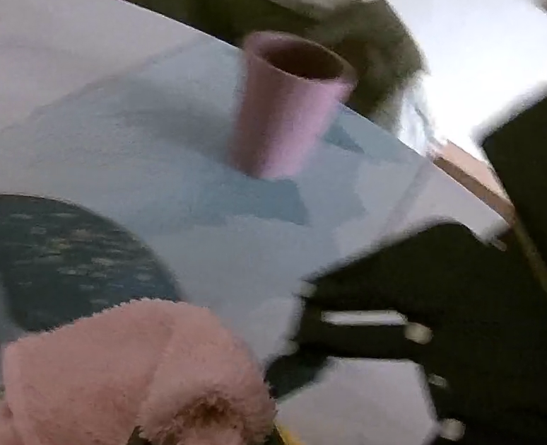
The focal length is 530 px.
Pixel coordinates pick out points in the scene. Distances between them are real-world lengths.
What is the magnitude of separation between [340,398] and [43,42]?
46.9 centimetres

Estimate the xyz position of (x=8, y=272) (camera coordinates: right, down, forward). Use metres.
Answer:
(-0.165, 0.027, 0.299)

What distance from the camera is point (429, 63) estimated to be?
2011 mm

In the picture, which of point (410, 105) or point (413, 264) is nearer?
point (413, 264)

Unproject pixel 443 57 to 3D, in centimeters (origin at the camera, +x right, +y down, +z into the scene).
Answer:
(68.6, -67.1, 197.6)

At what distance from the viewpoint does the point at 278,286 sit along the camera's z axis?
35.8cm

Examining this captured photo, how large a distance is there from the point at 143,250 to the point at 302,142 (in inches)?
6.08

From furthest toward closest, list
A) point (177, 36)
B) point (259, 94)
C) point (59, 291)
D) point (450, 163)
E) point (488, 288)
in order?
point (450, 163)
point (177, 36)
point (259, 94)
point (59, 291)
point (488, 288)

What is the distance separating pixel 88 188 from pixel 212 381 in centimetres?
28.1

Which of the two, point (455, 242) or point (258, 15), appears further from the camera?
point (258, 15)

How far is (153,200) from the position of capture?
38.2 cm

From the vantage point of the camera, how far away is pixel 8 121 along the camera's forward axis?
0.404 metres

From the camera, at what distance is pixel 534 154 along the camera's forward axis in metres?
0.135

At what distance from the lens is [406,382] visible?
1.092 feet

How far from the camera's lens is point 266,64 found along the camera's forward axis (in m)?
0.368

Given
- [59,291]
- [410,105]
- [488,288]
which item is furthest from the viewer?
[410,105]

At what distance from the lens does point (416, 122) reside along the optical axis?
0.726 metres

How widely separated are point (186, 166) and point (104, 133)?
7.7 centimetres

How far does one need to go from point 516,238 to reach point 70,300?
0.247m

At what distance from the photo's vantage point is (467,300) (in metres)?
0.182

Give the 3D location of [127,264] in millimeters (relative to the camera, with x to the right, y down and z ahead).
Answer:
(-94, 27, 332)

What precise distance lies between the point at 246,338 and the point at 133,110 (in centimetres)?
24.7

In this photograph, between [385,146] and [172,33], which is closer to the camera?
[385,146]
